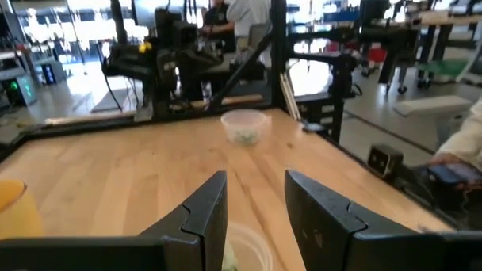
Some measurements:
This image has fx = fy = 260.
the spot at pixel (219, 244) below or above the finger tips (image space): Below.
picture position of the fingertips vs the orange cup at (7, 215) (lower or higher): Higher.
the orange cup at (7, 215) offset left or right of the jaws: 0.236 meters left.
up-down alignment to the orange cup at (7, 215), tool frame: 0.110 meters down.
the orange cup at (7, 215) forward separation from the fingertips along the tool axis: 0.116 meters.
